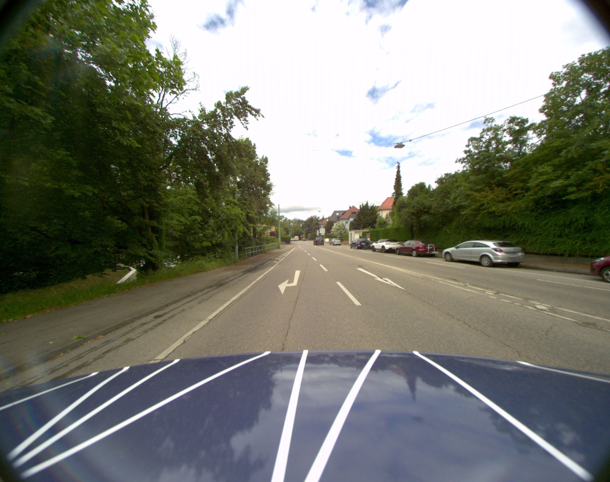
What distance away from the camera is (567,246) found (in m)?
10.5

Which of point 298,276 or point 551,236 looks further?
point 551,236

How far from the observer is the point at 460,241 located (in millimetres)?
16819

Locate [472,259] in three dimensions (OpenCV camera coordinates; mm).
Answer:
(9469, 880, 12173)

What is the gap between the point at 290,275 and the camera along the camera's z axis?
35.1ft

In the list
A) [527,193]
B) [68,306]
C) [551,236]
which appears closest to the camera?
[68,306]

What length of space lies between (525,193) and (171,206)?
57.9 feet

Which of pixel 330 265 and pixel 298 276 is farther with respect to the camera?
pixel 330 265

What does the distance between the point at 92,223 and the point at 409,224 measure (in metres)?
23.0

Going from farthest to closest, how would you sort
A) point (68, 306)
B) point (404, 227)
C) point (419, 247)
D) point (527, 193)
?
point (404, 227), point (419, 247), point (527, 193), point (68, 306)

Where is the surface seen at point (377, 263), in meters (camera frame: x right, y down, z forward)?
(4.64, 1.30, 14.00)

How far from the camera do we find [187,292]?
7.32 metres

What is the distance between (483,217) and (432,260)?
4177mm

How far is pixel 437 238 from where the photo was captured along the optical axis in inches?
770

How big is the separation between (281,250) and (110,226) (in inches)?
990

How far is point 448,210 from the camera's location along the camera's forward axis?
1792 cm

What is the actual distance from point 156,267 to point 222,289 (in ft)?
13.0

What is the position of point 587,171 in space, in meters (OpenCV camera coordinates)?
(13.54, -3.44, 10.32)

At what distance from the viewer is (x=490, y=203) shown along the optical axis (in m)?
13.9

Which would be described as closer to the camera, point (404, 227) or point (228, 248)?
point (228, 248)

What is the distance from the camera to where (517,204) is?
1251cm

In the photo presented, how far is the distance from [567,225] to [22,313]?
2001cm

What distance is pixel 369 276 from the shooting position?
928 centimetres
